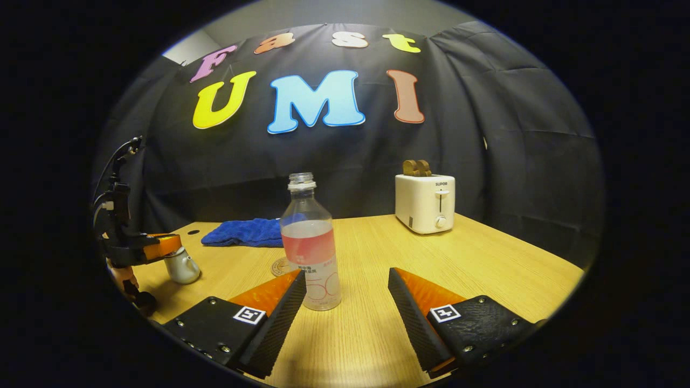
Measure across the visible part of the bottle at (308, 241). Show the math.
Actual size ≈ 5.2 cm
Opposite edges: (283, 244), (334, 238)
Size in the image = √((334 - 283)² + (244 - 238)²) = 51 px
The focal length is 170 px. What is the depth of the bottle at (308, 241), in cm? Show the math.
Distance from the camera = focal length × actual size / size in the image = 170 × 5.2 / 51 = 17.3 cm
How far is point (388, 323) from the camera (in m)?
0.146
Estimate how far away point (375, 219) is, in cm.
59.8
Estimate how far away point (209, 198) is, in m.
0.574
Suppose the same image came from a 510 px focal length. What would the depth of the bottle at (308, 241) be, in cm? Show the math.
Distance from the camera = focal length × actual size / size in the image = 510 × 5.2 / 51 = 52.0 cm
